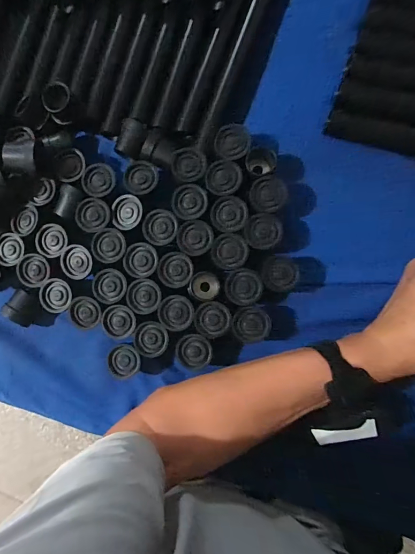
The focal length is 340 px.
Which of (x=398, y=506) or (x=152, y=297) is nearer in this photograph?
(x=152, y=297)

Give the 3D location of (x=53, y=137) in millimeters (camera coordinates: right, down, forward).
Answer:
(-166, -147, 346)

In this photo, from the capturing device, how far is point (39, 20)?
0.358 m

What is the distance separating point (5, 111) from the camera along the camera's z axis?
347 millimetres

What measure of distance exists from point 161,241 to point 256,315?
11.8cm

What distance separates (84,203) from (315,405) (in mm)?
287

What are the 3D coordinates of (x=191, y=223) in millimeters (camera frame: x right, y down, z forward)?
(-19, -52, 344)

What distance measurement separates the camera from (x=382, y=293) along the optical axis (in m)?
0.362

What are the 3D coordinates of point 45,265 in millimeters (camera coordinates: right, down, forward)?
(-173, -12, 341)

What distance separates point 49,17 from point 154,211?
0.812 feet

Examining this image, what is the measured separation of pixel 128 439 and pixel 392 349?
22.4 cm

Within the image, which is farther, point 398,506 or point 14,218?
point 398,506

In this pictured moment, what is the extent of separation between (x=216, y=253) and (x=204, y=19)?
0.792ft

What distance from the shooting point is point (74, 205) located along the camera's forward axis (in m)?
0.343

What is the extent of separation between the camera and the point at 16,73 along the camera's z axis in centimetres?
35.5

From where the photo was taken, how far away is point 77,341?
0.365m

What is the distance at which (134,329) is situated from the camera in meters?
0.339

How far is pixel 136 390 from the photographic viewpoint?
364 mm

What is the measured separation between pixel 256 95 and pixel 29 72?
24.8 cm

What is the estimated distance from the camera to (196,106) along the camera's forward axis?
1.197ft
